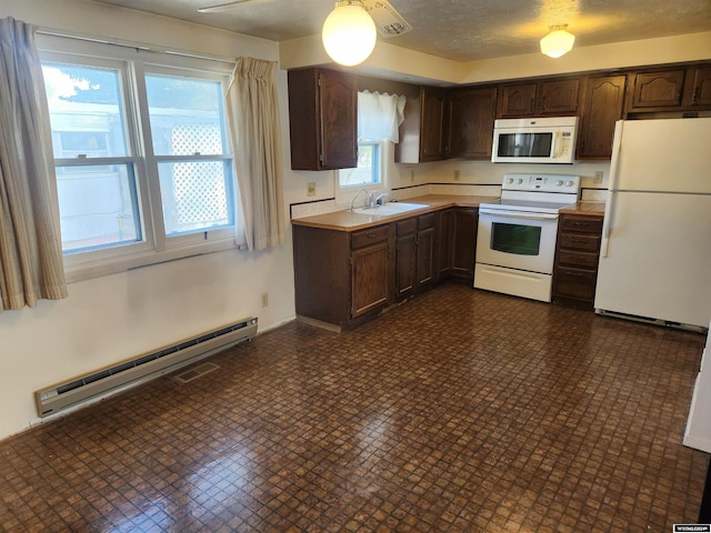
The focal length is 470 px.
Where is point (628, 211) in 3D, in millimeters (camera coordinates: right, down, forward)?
(2199, -443, 3758)

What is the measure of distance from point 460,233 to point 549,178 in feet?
3.43

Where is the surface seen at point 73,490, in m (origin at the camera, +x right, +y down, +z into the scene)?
(-1.26, 1.00, 2.08)

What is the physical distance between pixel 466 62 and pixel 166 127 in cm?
310

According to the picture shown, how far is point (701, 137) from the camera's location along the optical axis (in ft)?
11.1

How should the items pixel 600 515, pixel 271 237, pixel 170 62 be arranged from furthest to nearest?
1. pixel 271 237
2. pixel 170 62
3. pixel 600 515

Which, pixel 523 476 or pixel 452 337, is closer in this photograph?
pixel 523 476

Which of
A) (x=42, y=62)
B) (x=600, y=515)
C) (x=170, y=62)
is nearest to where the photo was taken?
(x=600, y=515)

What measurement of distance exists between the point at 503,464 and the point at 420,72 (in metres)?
3.30

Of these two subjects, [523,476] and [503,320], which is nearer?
[523,476]

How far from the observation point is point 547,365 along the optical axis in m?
3.22

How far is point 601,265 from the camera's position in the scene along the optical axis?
13.1ft

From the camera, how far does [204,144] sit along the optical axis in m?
3.27

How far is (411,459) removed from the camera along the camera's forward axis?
2258 millimetres

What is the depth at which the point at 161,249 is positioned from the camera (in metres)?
3.06

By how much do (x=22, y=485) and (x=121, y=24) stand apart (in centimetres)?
243

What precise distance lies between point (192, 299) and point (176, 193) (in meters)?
0.74

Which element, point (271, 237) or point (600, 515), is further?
point (271, 237)

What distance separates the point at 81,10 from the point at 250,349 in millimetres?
2363

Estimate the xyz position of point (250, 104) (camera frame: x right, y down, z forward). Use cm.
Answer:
(-74, -114, 330)

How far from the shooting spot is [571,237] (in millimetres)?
4184

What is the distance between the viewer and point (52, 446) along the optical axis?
2.39 m

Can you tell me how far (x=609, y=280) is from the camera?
157 inches
